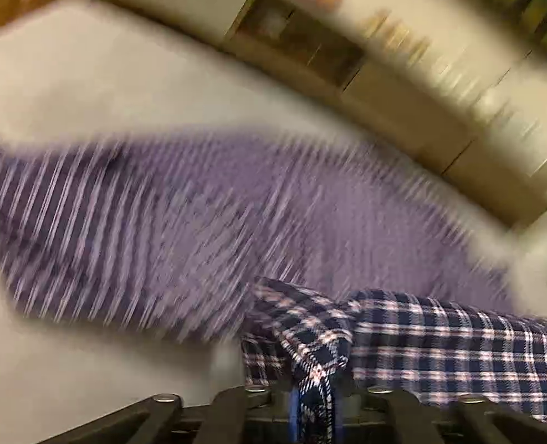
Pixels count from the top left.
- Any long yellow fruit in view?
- No.
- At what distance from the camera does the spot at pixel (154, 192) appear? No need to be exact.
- About 33 cm.
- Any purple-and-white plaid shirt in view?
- Yes.
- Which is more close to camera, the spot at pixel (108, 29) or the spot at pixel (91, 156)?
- The spot at pixel (91, 156).
